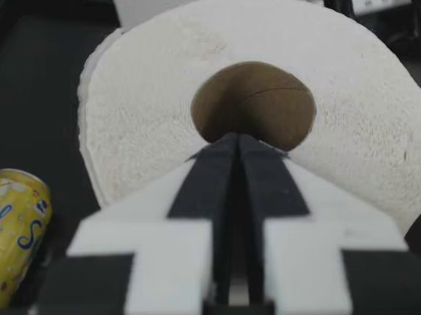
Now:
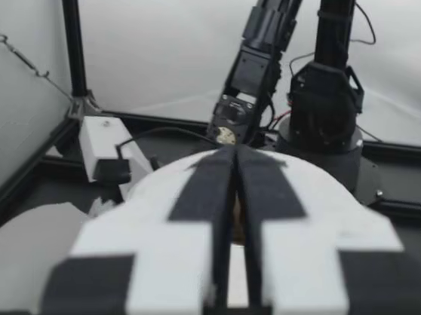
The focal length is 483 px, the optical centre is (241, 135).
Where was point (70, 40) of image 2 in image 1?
out of view
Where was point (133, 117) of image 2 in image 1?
out of view
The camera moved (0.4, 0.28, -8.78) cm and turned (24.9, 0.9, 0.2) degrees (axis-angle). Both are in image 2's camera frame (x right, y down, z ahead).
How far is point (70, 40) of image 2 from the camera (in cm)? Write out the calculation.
Match in image 1: out of view, so can't triangulate
Depth ≈ 71.8 cm
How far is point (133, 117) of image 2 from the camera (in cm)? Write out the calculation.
Match in image 1: out of view, so can't triangulate
Depth ≈ 77.3 cm
